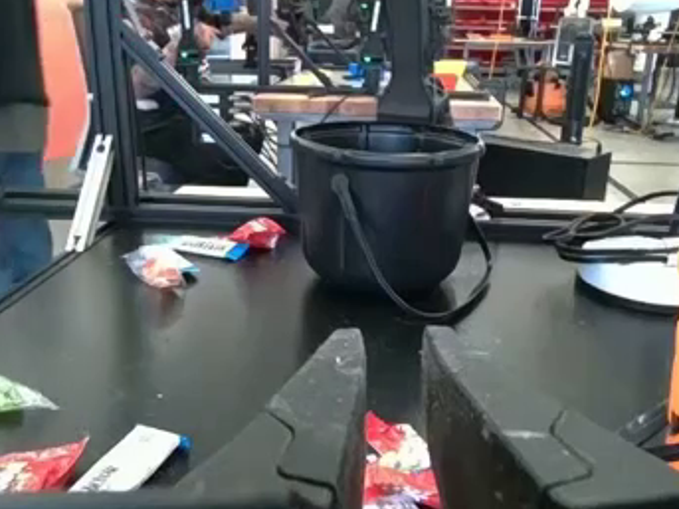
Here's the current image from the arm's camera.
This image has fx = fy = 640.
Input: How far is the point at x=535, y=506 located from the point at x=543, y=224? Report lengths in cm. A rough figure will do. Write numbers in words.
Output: seventy-one centimetres
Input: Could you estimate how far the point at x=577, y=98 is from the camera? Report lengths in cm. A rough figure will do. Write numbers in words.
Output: three hundred seventy-five centimetres
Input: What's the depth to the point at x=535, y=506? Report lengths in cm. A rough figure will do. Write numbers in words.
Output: six centimetres
